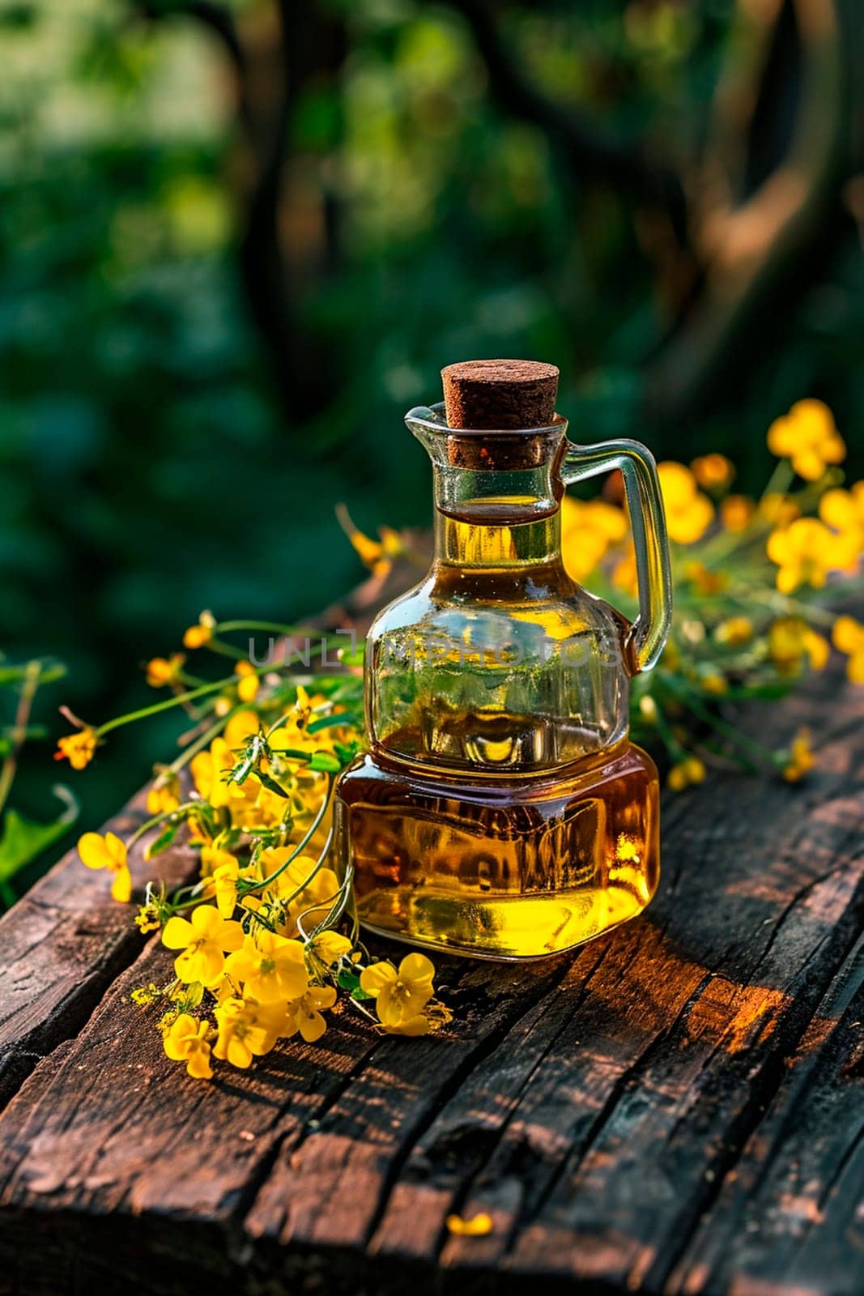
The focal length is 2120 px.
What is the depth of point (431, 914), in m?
0.539
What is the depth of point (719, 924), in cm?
57.3
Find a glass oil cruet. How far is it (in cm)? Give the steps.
Location: (507, 697)
Endpoints: (491, 957), (527, 366)
Size in pixels = sqrt((527 - 491)^2 + (957 - 366)^2) = 592 px
True size: about 14.9 cm
Depth = focal length * true size / size in pixels = 2120 * 14.9 / 592 = 53.4 cm
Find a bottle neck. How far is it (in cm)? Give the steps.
Location: (499, 535)
Endpoints: (436, 535), (559, 537)
Size in pixels = sqrt((559 - 436)^2 + (537 - 535)^2) = 123 px
True size: about 3.1 cm
Depth = focal length * true size / size in pixels = 2120 * 3.1 / 123 = 53.4 cm
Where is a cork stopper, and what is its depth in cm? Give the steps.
Location: (499, 411)
Endpoints: (464, 466), (531, 360)
Size in pixels = sqrt((531 - 464)^2 + (466 - 360)^2) = 125 px
True size: about 3.1 cm
Depth = focal length * true size / size in pixels = 2120 * 3.1 / 125 = 52.6 cm
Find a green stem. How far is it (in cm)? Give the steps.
Location: (164, 705)
Endpoints: (96, 731), (261, 667)
Size in pixels = sqrt((261 - 96)^2 + (731 - 667)^2) = 177 px
True size: about 4.7 cm
Depth = focal length * true size / size in pixels = 2120 * 4.7 / 177 = 56.3 cm
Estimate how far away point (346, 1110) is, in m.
0.488
